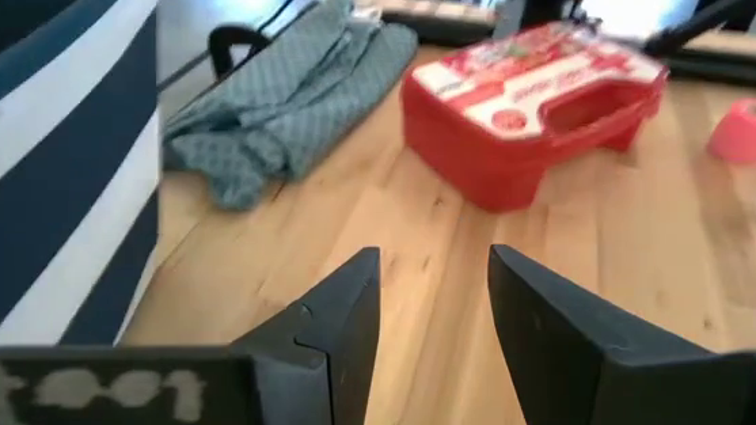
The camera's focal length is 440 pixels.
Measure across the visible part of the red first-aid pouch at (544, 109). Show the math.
Physical size ~ 26.5 cm
Edge pixels: (420, 155), (662, 66)
Size in pixels = sqrt((662 - 420)**2 + (155 - 66)**2) = 258 px
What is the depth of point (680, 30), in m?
0.567
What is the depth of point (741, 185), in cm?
44.1
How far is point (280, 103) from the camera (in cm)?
47.9
